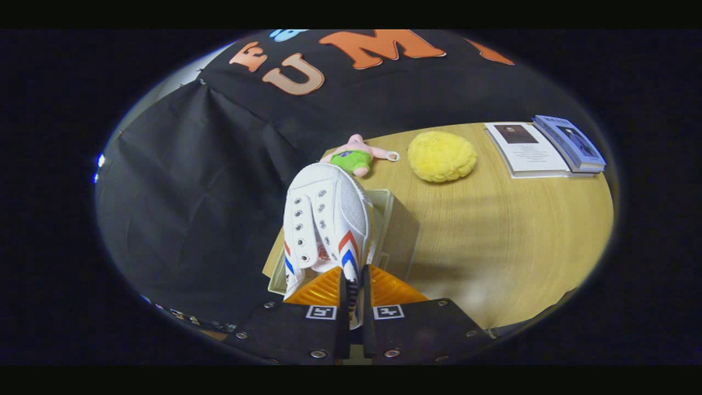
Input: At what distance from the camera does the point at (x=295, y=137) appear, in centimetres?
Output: 88.5 centimetres
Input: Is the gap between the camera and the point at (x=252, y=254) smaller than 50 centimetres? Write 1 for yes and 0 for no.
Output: 0
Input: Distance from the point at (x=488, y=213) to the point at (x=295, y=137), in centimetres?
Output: 95.3 centimetres
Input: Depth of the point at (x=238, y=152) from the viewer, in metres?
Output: 0.774 metres
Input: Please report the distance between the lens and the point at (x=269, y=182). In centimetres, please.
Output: 93.8 centimetres
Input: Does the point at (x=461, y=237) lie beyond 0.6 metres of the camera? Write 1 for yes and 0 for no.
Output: 0
